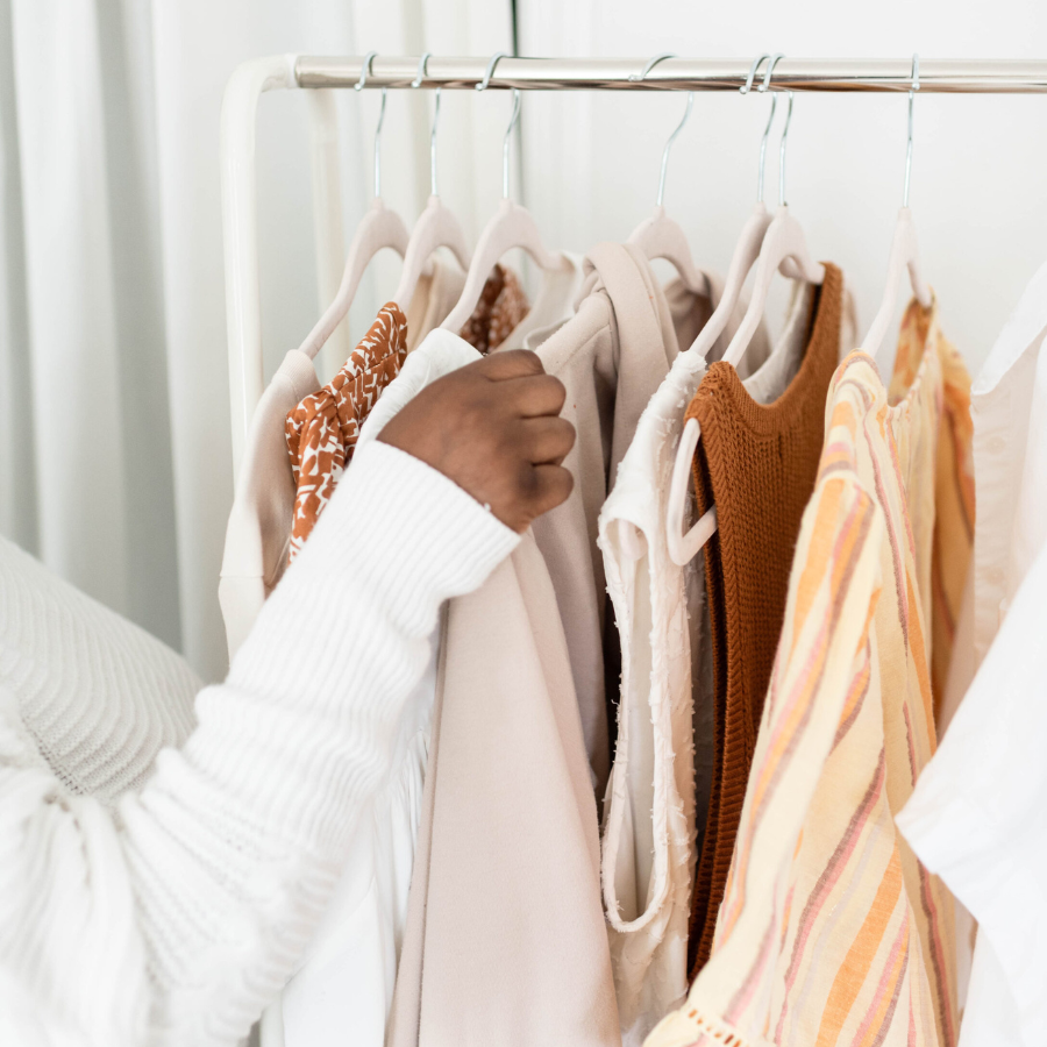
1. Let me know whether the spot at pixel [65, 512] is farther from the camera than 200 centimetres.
Nope.
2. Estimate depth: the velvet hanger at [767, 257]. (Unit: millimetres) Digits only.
715
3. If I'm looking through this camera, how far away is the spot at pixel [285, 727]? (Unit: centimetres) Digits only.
57.5
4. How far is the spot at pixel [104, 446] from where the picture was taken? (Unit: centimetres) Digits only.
91.0
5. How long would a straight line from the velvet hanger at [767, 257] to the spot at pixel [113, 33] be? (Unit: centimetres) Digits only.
46.4
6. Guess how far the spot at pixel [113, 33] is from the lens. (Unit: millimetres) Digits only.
901
